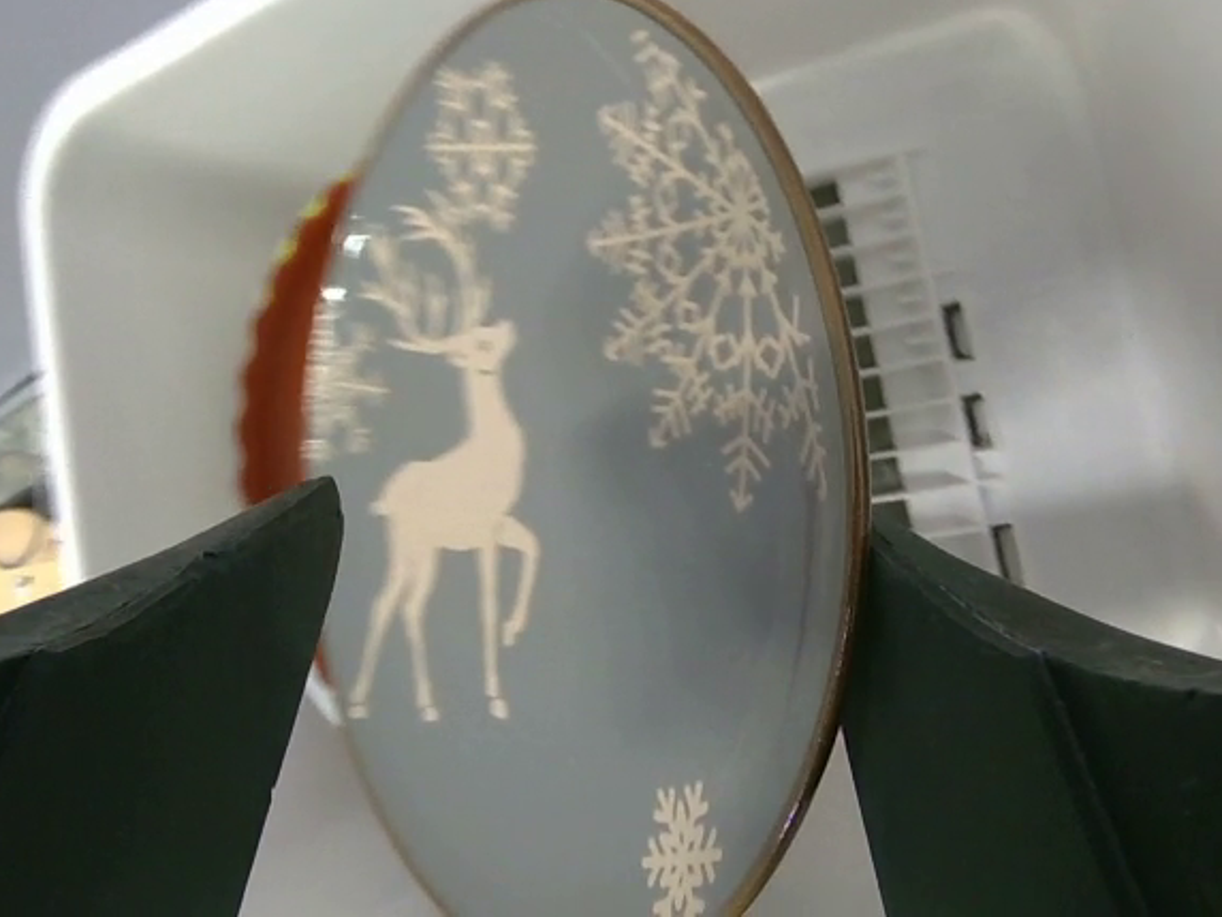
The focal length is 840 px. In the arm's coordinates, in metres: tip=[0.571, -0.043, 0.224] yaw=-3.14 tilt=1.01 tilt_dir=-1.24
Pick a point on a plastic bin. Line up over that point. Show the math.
Plastic bin: pixel (1009, 78)
Spot straight below the gripper: (565, 503)
Offset right in the image ≈ 0.070 m
Offset up in the image ≈ 0.132 m
Image right, in the arm's axes = (cos(yaw), sin(yaw)) = (cos(-3.14), sin(-3.14)) = (-1.000, -0.002)
Image up, in the arm's axes = (-sin(yaw), cos(yaw)) = (0.002, -1.000)
Move = offset right × image right + offset up × image up = 0.070 × (-1.000, -0.002) + 0.132 × (0.002, -1.000) = (-0.070, -0.132) m
Target = tip + move = (0.571, -0.043) + (-0.070, -0.132) = (0.501, -0.175) m
Distance to move = √((-0.070)² + (-0.132)²) = 0.149 m
Already lined up (within 0.02 m)? 0.149 ≥ 0.02, so no
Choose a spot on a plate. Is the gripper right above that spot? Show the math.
Plate: pixel (571, 648)
Spot straight below the gripper: (565, 503)
Offset right in the image ≈ 0.002 m
Offset up in the image ≈ -0.025 m
Image right, in the arm's axes = (cos(yaw), sin(yaw)) = (cos(-3.14), sin(-3.14)) = (-1.000, -0.002)
Image up, in the arm's axes = (-sin(yaw), cos(yaw)) = (0.002, -1.000)
Move = offset right × image right + offset up × image up = 0.002 × (-1.000, -0.002) + (-0.025) × (0.002, -1.000) = (-0.002, 0.025) m
Target = tip + move = (0.571, -0.043) + (-0.002, 0.025) = (0.569, -0.018) m
Distance to move = √((-0.002)² + 0.025²) = 0.025 m
Lined up (within 0.02 m)? 0.025 ≥ 0.02, so no
